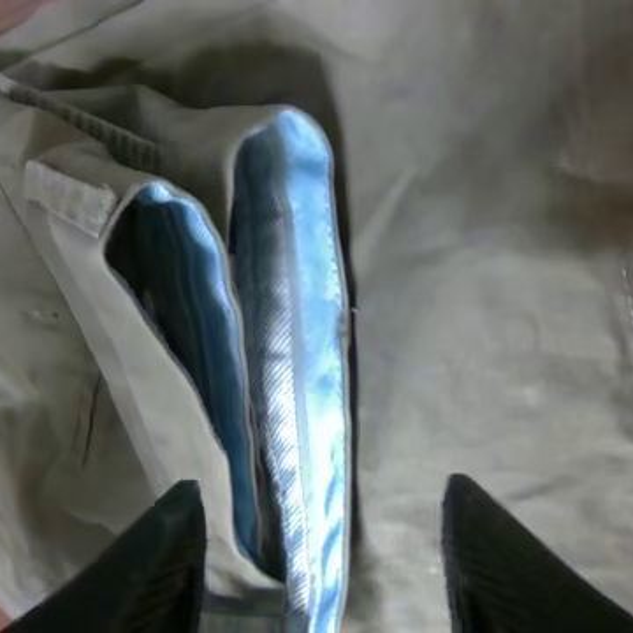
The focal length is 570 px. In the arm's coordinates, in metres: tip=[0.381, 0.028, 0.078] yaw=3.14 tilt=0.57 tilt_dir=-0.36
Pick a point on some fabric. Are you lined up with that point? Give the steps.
Fabric: at (556, 371)
Spot straight below the gripper: (473, 372)
Offset right in the picture ~ 0.022 m
Offset up in the picture ~ 0.004 m
Picture right, in the arm's axes = (cos(yaw), sin(yaw)) = (cos(3.14), sin(3.14)) = (-1.000, 0.002)
Picture up, in the arm's axes = (-sin(yaw), cos(yaw)) = (-0.002, -1.000)
Move = offset right * picture right + offset up * picture up = 0.022 * (-1.000, 0.002) + 0.004 * (-0.002, -1.000) = (-0.022, -0.004) m
Target = tip + move = (0.381, 0.028) + (-0.022, -0.004) = (0.359, 0.024) m
Distance to move = sqrt((-0.022)**2 + (-0.004)**2) = 0.022 m
Lined up (within 0.02 m)? 0.022 >= 0.02, so no
